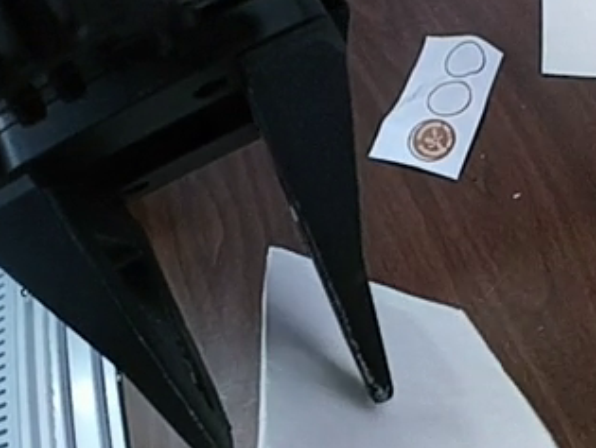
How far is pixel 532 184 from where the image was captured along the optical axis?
1.276 ft

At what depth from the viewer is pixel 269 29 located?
11.8 centimetres

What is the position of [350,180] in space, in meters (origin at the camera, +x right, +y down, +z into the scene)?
(0.010, -0.008, 0.124)

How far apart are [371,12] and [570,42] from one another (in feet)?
0.55

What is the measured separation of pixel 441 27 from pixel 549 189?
0.17 meters

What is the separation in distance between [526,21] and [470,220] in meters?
0.18

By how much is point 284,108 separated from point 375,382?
5.6 cm

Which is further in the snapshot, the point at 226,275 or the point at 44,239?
the point at 226,275

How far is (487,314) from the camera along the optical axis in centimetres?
35.7

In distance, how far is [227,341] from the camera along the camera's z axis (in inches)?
15.93

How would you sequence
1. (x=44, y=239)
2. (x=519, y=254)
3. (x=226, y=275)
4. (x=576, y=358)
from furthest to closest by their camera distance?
(x=226, y=275)
(x=519, y=254)
(x=576, y=358)
(x=44, y=239)

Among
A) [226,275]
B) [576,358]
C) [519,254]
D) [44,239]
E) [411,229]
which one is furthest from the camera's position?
[226,275]

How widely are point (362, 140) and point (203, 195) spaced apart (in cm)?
12.4

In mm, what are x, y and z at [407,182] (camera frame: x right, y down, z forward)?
(72, -27, 420)

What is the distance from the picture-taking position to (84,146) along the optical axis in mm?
121

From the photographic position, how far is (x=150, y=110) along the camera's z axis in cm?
12.1

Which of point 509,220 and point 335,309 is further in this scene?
point 509,220

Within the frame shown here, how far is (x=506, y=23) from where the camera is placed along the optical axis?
46.1cm

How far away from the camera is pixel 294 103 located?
0.393 feet

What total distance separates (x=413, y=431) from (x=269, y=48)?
0.08m

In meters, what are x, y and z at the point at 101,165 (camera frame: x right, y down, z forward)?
(-0.044, -0.013, 0.140)

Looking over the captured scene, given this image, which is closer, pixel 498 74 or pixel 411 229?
pixel 411 229

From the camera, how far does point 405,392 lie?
5.17 inches
